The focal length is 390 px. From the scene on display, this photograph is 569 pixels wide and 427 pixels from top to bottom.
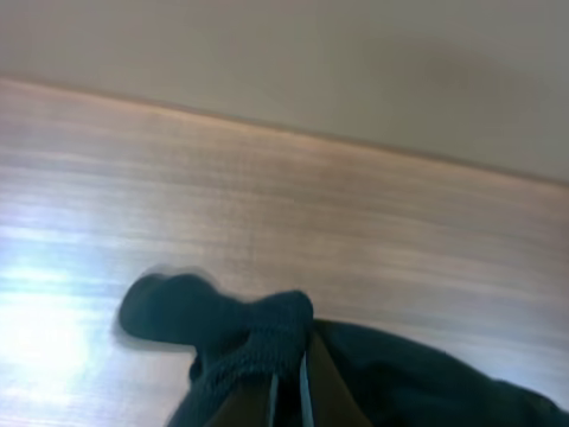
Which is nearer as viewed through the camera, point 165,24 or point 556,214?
point 165,24

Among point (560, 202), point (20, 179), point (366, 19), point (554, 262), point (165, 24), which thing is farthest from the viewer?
point (560, 202)

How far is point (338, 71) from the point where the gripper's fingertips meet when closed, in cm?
35.5

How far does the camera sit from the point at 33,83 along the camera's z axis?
1.620 feet

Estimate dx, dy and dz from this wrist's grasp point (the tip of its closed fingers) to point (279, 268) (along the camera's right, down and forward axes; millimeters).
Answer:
(-8, 31, 357)

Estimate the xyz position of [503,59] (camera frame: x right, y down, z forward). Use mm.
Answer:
(200, -141, 344)

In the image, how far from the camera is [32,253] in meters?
0.423

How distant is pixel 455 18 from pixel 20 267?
0.488 metres

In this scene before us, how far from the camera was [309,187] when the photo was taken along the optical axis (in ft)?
1.623

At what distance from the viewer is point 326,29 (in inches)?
13.59

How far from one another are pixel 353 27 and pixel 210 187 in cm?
24.5

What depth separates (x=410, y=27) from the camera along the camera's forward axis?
32.8 centimetres

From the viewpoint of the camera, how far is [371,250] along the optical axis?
1.562ft

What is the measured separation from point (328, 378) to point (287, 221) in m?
0.407

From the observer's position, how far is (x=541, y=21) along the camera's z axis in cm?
29.8

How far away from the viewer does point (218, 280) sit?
43.9 centimetres

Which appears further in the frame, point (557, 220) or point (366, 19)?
point (557, 220)

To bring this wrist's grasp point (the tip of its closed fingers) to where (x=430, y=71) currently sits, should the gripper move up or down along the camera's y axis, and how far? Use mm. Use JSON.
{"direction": "up", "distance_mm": 174}

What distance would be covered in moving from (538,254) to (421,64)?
322 millimetres

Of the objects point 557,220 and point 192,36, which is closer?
point 192,36

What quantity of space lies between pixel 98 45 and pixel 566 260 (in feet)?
2.097

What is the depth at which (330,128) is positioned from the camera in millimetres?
505

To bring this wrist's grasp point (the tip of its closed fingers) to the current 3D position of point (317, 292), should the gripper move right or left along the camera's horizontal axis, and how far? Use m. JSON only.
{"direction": "right", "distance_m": 0.036}

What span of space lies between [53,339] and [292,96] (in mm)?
365

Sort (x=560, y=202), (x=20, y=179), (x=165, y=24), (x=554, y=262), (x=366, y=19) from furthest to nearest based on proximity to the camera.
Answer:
(x=560, y=202), (x=554, y=262), (x=20, y=179), (x=165, y=24), (x=366, y=19)

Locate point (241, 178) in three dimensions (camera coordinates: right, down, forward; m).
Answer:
(-0.054, -0.044, 0.486)

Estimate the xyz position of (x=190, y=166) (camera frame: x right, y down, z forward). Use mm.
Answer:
(-117, -58, 483)
